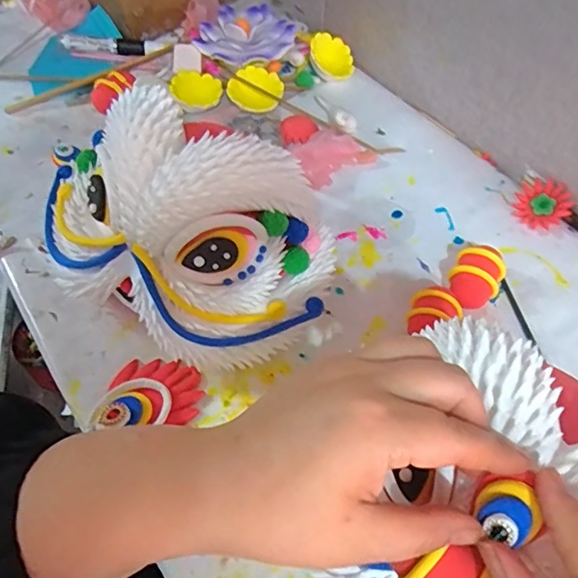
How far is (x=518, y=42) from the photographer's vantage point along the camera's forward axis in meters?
0.44

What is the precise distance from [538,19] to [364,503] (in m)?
0.41

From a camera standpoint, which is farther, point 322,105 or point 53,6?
point 53,6

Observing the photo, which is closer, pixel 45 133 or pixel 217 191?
pixel 217 191

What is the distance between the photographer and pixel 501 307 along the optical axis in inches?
17.01

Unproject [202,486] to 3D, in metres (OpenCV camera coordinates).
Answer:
(-0.032, 0.073, 0.195)

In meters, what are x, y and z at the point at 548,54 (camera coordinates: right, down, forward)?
(0.212, -0.191, 0.427)

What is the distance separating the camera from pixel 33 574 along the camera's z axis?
201 mm

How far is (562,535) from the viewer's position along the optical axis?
7.31 inches

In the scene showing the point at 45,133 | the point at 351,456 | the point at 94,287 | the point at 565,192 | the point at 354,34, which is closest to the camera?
the point at 351,456

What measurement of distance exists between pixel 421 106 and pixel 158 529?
0.50 m

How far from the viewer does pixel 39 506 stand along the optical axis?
0.20 m

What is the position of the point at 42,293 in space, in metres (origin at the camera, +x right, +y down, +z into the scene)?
(-0.199, 0.004, 0.424)

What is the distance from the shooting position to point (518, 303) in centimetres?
43.3

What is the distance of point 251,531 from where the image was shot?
18.6cm

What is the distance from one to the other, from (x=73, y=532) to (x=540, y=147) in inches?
18.41

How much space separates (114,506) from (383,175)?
0.40 metres

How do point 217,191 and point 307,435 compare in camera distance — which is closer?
point 307,435

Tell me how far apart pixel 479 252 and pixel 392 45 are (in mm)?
268

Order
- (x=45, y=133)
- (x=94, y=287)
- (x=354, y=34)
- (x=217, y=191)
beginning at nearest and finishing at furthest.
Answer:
(x=217, y=191) < (x=94, y=287) < (x=45, y=133) < (x=354, y=34)

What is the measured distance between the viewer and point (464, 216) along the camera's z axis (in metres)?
0.49

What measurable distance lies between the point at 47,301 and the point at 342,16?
0.45m

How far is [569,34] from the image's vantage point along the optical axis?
40.6 centimetres
